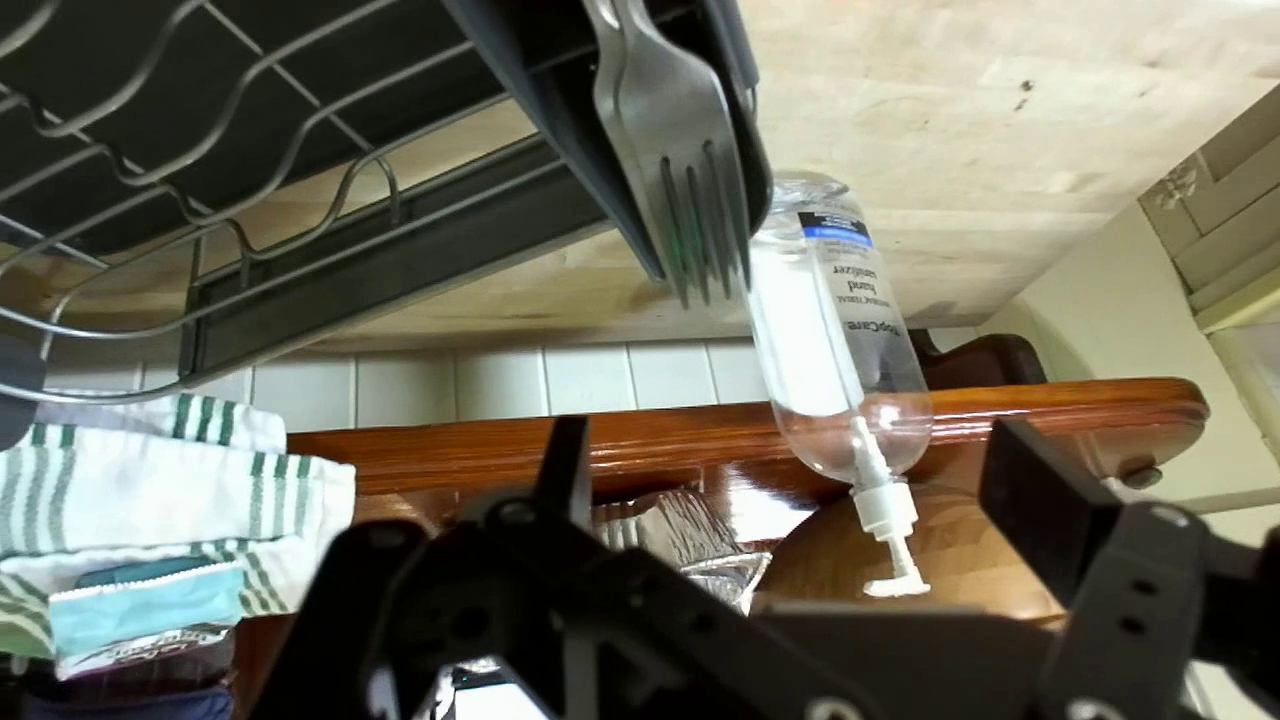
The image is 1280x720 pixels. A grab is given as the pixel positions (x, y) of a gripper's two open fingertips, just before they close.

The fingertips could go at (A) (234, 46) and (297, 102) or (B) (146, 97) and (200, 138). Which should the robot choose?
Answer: B

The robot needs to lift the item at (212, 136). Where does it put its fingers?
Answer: [[178, 67], [255, 124]]

